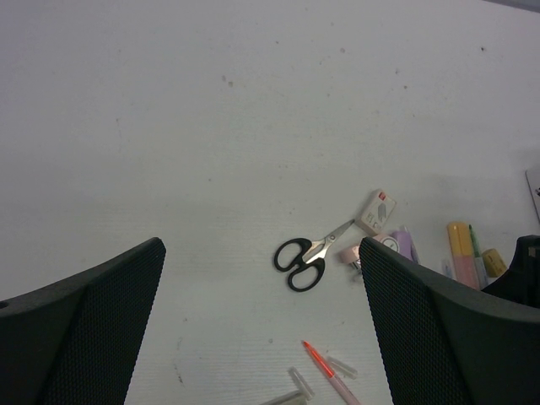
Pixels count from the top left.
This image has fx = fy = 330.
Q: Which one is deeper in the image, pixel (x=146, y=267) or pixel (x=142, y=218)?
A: pixel (x=142, y=218)
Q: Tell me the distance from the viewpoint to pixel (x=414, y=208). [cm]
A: 43.5
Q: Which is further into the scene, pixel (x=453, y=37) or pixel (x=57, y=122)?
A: pixel (x=453, y=37)
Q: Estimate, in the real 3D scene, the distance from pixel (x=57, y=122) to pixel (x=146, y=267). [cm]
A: 31.5
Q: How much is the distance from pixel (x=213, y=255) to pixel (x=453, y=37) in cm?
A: 52.4
